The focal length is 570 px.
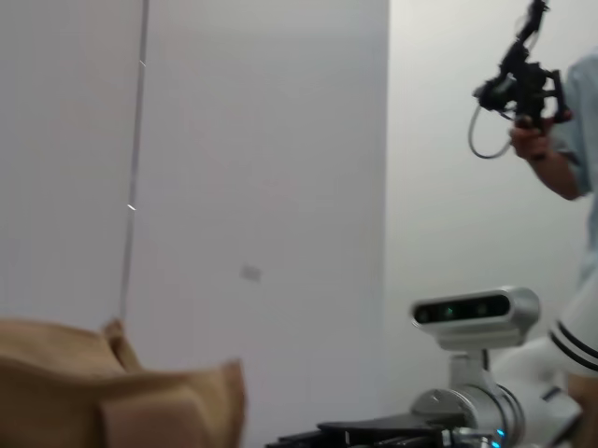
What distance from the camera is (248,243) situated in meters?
0.880

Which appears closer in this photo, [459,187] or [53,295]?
[53,295]

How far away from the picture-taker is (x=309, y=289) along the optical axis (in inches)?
34.41

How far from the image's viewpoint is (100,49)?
2.558 ft

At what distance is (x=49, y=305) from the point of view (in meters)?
0.682

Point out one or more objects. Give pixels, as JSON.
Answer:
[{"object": "person", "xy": [561, 122]}]

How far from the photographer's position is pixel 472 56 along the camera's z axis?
1.847 m

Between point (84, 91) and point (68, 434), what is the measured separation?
0.596 m

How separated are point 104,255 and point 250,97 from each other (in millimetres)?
314

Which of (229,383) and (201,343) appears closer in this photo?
(229,383)

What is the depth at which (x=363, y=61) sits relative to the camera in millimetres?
887

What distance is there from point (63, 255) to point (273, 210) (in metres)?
0.312

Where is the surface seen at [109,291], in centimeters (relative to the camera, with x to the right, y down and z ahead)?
(-25.7, 9.2, 80.5)

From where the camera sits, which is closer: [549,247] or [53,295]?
[53,295]

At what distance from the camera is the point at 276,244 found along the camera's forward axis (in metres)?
0.878

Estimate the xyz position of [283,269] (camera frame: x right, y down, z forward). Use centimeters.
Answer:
(-1.4, 6.6, 87.7)

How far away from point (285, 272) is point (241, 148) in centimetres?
20.2

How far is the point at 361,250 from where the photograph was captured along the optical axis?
87.2cm
